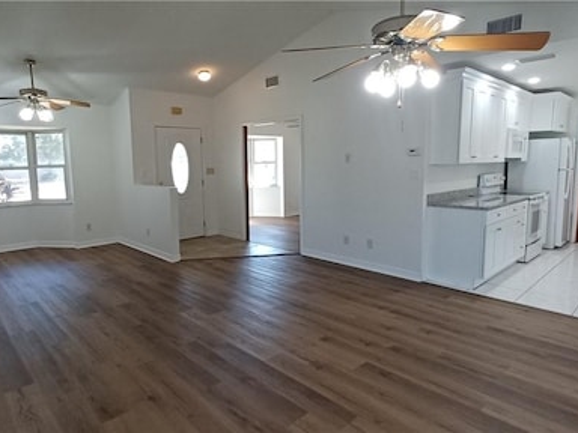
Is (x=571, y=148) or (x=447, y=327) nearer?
(x=447, y=327)

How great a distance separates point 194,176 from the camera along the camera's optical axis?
7.00 meters

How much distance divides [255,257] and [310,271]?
987 millimetres

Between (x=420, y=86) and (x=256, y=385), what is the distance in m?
3.32

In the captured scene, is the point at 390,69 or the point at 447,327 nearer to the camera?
the point at 390,69

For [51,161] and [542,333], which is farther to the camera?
[51,161]

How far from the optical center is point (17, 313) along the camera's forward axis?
12.0ft

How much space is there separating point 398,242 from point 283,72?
107 inches

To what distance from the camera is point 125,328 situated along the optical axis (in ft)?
10.9

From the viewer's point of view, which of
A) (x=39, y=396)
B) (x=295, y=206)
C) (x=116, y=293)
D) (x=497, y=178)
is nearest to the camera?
(x=39, y=396)

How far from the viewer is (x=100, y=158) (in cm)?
652

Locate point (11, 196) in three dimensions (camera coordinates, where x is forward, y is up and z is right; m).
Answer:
(6.17, 0.31, -4.19)

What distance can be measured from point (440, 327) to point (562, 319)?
3.41 ft

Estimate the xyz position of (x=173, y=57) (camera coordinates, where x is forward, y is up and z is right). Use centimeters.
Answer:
(517, 197, -144)

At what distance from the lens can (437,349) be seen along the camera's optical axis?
2.96 meters

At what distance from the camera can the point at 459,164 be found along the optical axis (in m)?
4.71

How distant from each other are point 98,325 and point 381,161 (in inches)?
129

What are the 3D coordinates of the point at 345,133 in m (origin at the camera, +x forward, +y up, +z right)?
(5.04, 0.99, 0.66)

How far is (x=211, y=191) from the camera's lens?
723cm

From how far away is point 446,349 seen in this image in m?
2.96

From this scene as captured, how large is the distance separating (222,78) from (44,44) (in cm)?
255

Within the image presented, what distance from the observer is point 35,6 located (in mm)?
3494

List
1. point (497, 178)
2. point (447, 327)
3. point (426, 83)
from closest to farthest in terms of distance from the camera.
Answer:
point (426, 83)
point (447, 327)
point (497, 178)
